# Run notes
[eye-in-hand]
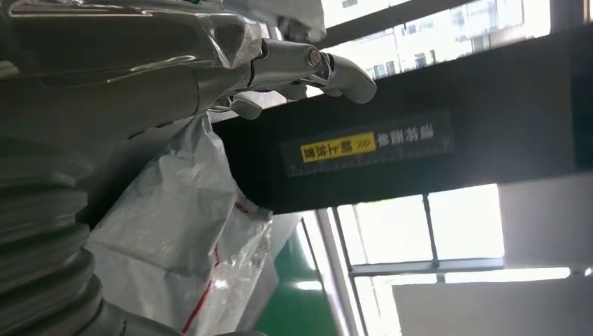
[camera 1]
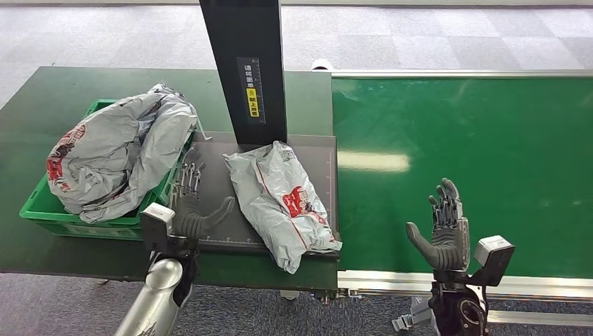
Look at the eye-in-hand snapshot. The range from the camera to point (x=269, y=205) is 393 mm.
